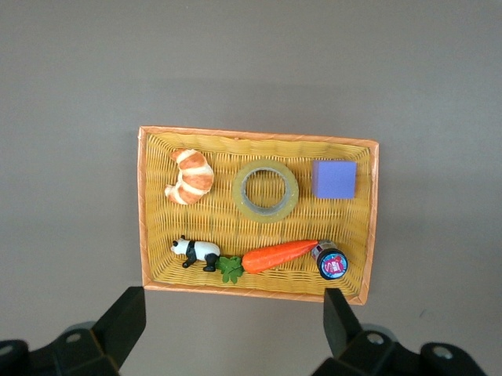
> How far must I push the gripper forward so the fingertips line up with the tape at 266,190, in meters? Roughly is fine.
0.41 m
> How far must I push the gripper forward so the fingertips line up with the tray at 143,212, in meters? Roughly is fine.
0.35 m
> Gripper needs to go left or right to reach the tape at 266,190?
right
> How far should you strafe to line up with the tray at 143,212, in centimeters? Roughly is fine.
left 18 cm
